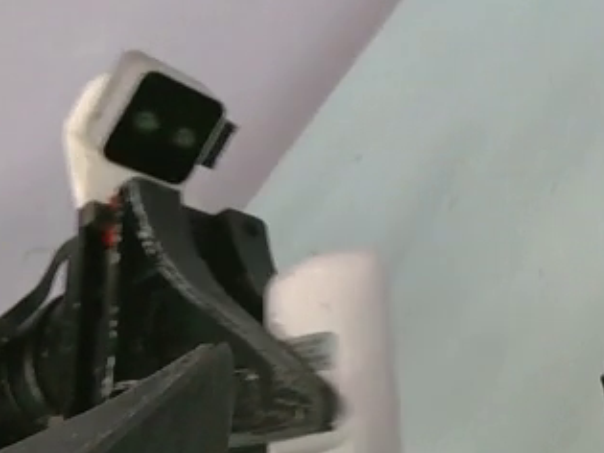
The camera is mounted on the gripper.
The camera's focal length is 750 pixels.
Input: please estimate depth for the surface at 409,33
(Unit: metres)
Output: I'd estimate 0.821 m.
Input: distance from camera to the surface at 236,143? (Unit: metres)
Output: Depth: 0.839 m.
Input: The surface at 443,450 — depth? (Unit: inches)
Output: About 20.3 in from the camera.
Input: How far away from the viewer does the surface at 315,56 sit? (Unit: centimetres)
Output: It's about 87.2 cm away.
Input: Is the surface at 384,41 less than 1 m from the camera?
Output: Yep
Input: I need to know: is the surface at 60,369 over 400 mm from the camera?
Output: Nope
